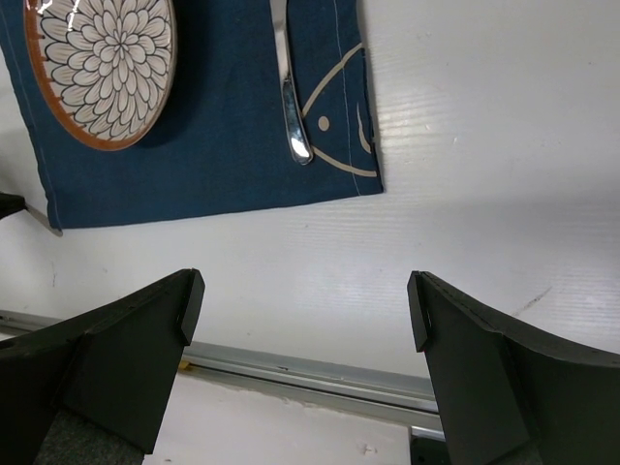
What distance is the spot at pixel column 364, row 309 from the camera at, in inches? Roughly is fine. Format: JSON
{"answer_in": 13}

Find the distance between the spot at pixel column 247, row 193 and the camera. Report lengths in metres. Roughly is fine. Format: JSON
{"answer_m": 0.36}

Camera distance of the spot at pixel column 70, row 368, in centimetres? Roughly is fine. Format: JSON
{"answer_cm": 8}

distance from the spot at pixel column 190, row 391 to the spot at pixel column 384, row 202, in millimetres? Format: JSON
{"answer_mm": 342}

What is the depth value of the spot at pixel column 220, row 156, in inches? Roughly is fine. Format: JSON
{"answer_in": 14}

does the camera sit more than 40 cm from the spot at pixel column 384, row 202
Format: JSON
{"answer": false}

